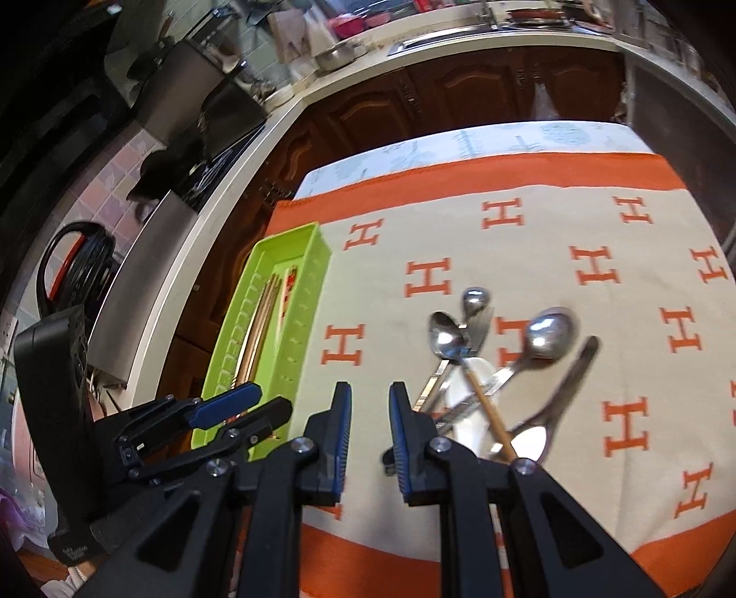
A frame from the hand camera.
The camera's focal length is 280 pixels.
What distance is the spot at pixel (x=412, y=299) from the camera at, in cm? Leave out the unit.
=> 27.6
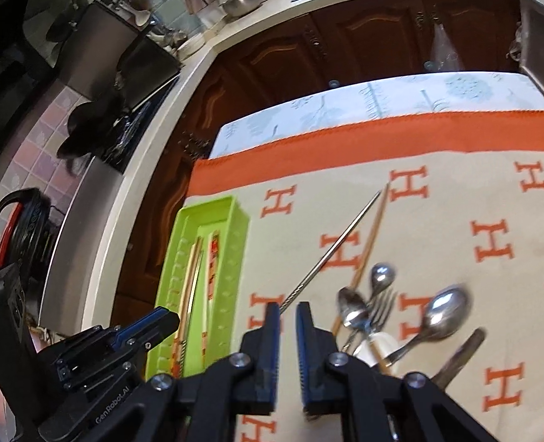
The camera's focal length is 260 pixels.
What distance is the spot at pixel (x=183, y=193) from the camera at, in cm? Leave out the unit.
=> 59.9
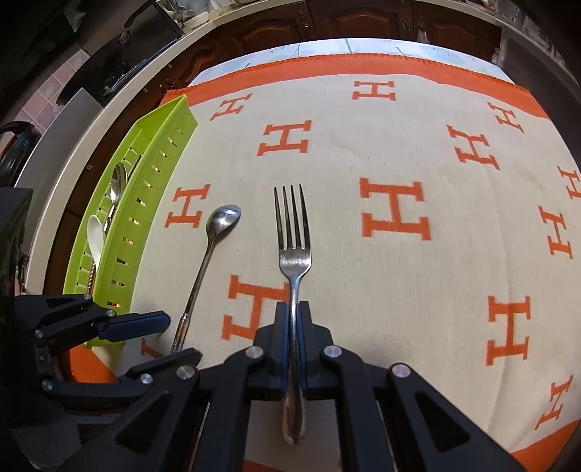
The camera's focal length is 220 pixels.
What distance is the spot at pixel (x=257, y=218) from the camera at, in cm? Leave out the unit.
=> 16.0
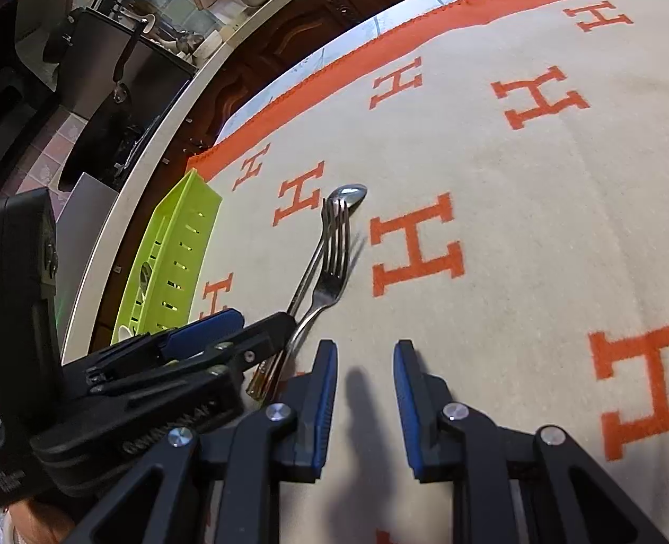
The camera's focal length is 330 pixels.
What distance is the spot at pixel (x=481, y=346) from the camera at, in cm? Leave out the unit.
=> 10.8
